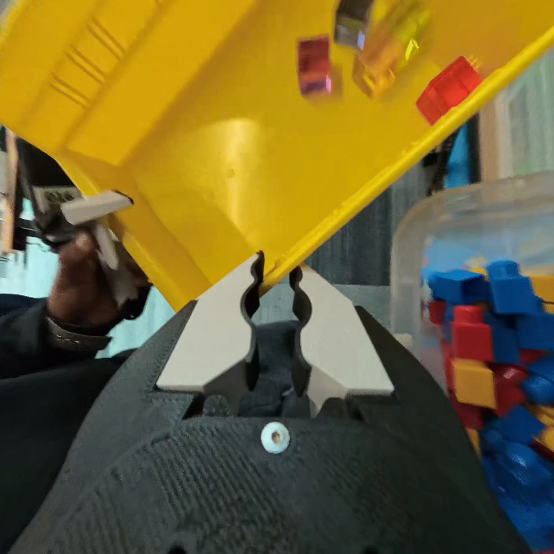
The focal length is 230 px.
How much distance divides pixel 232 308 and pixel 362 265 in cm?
112.4

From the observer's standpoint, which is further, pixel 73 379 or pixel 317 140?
pixel 73 379

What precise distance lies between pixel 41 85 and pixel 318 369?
24.3cm

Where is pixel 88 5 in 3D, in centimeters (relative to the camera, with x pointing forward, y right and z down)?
(13.8, -11.2, -16.1)

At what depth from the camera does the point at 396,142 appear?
18.1cm

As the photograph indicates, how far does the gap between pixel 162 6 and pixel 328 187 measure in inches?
6.52

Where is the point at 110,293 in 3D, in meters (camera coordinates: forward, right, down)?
(0.257, -0.184, 0.019)

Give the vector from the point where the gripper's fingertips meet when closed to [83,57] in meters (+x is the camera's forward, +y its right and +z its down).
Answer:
(0.002, -0.128, -0.131)

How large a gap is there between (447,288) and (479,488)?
11.47 inches

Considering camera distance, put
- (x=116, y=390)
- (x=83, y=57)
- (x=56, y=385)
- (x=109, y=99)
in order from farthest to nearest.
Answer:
1. (x=56, y=385)
2. (x=109, y=99)
3. (x=83, y=57)
4. (x=116, y=390)

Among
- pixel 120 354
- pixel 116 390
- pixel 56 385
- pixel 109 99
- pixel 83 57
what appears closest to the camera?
pixel 116 390

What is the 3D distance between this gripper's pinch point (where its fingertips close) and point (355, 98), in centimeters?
14.4

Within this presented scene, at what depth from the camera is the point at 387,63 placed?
16.8cm

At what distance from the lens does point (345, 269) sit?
1.163 meters

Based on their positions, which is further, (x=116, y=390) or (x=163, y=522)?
(x=116, y=390)

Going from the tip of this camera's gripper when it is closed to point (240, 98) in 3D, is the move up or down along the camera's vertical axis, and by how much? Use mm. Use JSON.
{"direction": "up", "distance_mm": 139}

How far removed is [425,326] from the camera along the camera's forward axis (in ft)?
1.094

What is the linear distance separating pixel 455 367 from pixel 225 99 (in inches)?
14.14

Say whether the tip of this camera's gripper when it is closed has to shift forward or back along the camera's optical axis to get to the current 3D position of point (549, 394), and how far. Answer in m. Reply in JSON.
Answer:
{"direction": "forward", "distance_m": 0.088}

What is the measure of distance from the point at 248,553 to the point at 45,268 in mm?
2900

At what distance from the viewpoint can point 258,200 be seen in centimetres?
21.1

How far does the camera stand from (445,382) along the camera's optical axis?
0.279 meters

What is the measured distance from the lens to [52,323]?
0.801 feet

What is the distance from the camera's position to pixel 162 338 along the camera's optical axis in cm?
7.8

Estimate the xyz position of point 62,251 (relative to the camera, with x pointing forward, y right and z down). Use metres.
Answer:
(0.206, -0.190, -0.023)

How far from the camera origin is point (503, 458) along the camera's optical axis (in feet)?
0.838

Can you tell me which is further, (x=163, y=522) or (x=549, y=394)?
(x=549, y=394)
